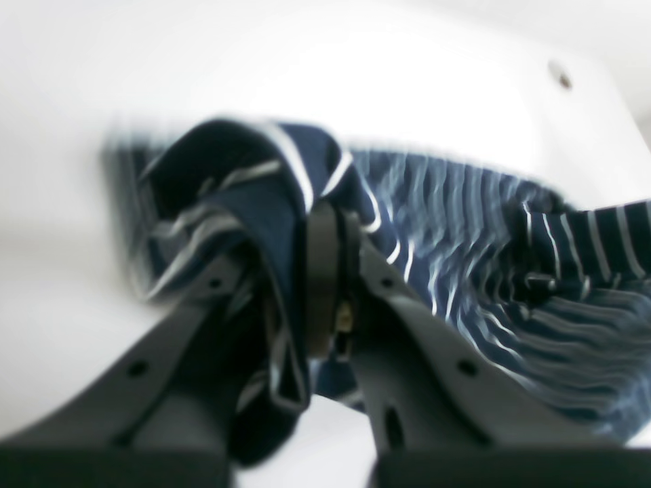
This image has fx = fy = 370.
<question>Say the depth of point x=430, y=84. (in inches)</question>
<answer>19.6 inches.</answer>
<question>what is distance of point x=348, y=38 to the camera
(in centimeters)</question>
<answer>46.5 centimeters.</answer>
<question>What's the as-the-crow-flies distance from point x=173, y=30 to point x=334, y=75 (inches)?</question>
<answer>6.9 inches.</answer>
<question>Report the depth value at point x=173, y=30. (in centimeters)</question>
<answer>35.4 centimeters.</answer>
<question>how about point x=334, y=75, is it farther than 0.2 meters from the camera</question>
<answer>Yes.</answer>
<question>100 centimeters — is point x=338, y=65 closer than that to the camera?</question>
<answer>Yes.</answer>
